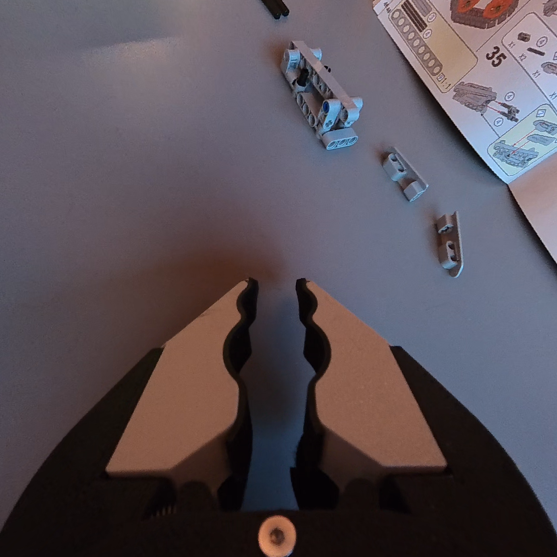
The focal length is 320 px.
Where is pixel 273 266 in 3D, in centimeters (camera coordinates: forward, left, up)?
(16.6, 0.2, 0.5)

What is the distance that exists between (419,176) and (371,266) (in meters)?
0.07

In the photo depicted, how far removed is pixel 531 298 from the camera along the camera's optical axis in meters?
0.21

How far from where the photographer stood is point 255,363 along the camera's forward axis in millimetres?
144

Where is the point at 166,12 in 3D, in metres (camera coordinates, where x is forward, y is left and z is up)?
(0.215, 0.067, 0.158)

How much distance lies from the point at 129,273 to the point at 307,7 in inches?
9.45

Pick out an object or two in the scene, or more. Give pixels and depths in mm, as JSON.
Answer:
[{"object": "small grey beam assembly", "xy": [319, 92], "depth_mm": 207}]

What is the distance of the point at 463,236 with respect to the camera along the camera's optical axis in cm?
21.2

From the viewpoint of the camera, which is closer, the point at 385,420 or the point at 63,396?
the point at 385,420

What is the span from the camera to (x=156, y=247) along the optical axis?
15.3cm

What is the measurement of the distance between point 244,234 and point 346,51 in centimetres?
17.5

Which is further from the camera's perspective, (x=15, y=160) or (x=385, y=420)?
(x=15, y=160)

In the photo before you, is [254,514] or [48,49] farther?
[48,49]

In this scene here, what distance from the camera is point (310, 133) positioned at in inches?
8.23

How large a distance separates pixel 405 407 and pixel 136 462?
60mm

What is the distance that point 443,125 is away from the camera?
251 millimetres

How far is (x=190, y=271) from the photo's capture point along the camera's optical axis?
0.502 ft

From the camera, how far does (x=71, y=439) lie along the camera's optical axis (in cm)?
6.7
